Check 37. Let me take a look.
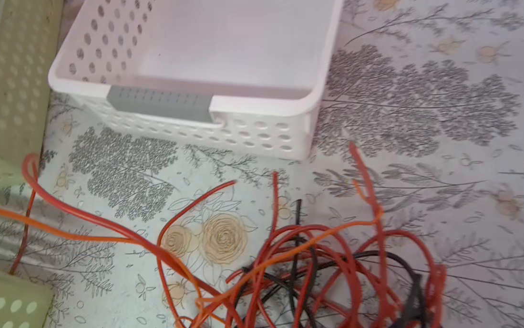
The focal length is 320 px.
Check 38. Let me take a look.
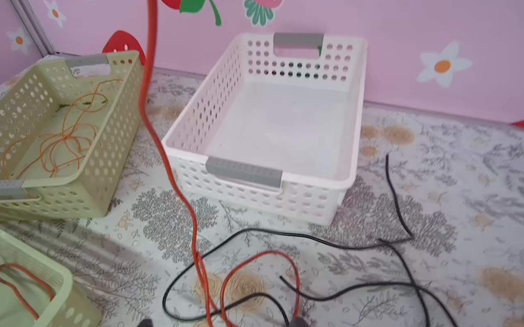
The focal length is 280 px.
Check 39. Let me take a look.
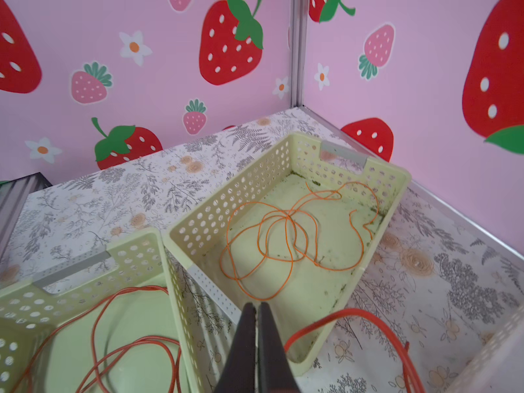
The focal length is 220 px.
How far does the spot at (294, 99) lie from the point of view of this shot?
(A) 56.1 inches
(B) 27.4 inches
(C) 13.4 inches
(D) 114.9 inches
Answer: B
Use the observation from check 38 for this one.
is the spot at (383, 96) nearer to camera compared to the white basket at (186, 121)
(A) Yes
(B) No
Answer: B
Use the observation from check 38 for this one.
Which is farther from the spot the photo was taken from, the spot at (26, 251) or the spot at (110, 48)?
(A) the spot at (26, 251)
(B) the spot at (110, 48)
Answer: B
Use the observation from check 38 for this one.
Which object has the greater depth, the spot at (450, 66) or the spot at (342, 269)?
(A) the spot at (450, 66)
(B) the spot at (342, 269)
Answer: A
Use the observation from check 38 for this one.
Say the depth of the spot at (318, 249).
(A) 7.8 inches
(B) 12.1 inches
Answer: B
